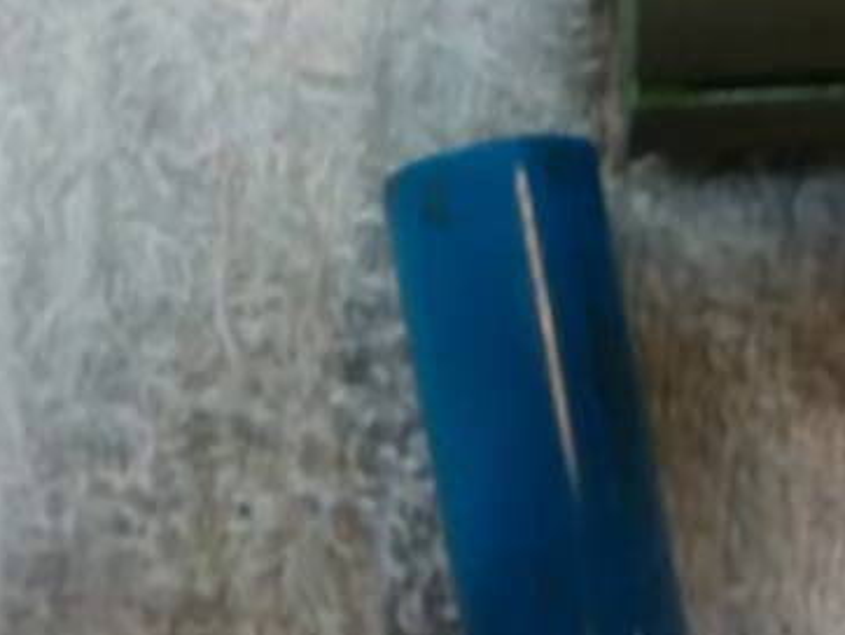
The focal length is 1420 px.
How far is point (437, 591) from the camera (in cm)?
12.4
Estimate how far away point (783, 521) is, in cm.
12.2
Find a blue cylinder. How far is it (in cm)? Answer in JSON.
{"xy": [554, 524], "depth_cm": 10.8}
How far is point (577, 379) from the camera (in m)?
0.11
